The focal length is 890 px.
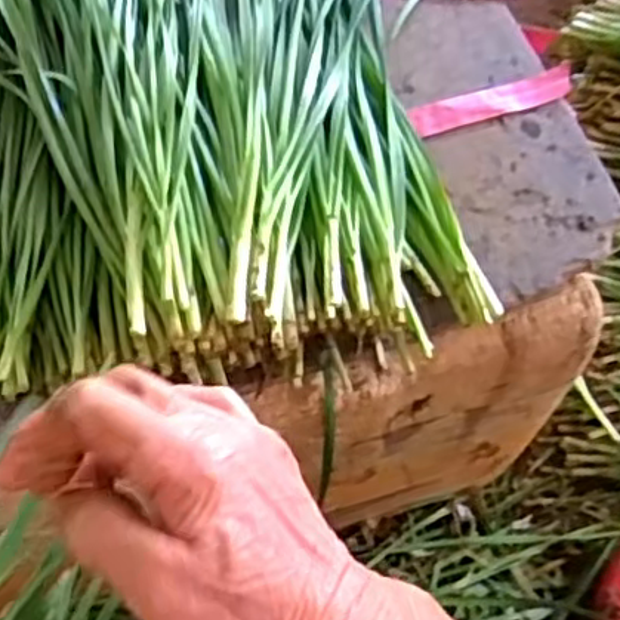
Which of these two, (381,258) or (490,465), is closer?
(381,258)

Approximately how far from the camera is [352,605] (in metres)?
0.281

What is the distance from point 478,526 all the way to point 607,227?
30.4 cm

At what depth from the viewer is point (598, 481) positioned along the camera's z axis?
0.729m

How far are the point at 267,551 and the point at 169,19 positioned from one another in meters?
0.283

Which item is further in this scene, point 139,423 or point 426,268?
point 426,268

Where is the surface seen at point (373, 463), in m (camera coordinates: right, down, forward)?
(0.040, 0.096, 0.564)

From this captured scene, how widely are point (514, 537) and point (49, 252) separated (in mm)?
455

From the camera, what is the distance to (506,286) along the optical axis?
467 mm

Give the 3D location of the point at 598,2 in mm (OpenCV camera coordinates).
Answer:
(245, -261, 748)

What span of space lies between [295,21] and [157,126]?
122 millimetres

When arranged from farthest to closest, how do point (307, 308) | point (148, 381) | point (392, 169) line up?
point (392, 169), point (307, 308), point (148, 381)

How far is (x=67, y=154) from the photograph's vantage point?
40.8 cm

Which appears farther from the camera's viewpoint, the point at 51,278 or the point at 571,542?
the point at 571,542

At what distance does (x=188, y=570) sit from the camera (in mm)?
264

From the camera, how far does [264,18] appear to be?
0.466m

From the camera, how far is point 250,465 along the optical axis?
28.7cm

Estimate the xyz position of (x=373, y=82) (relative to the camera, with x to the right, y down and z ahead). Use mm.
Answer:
(35, -125, 483)

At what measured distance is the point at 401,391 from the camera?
47.7 cm

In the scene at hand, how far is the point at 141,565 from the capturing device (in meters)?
0.266

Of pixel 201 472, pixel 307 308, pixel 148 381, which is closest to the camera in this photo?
pixel 201 472
